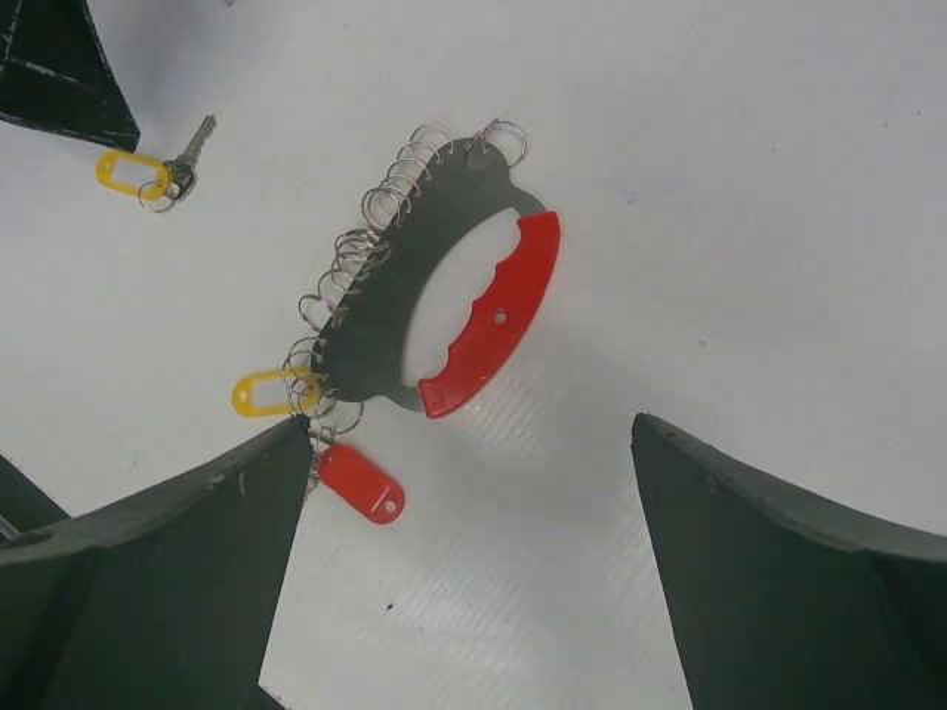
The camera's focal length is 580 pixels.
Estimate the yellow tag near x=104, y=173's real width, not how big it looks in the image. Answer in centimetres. Maybe 2.2 centimetres.
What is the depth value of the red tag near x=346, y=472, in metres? Maybe 0.283 metres.
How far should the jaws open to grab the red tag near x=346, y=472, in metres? That'd be about 0.022 metres.
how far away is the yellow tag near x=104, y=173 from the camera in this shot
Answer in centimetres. Around 32.8 centimetres.
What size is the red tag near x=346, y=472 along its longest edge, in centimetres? 4.8 centimetres end to end.
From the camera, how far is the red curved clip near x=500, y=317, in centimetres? Its depth is about 28.6 centimetres.
